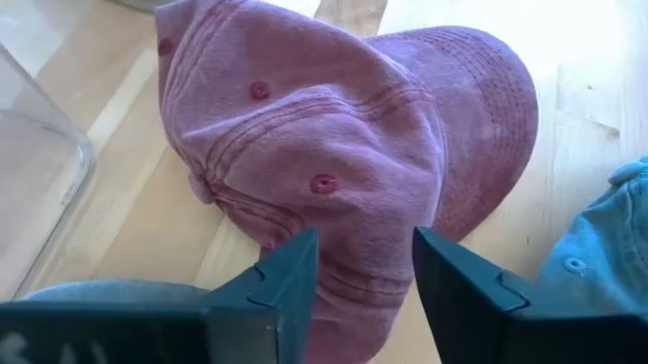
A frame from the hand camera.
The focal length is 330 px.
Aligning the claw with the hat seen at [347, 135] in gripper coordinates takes 2 millimeters left and 29 millimeters up.
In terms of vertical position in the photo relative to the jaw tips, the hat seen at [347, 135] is further up.
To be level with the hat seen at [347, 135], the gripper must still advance 32 millimeters.
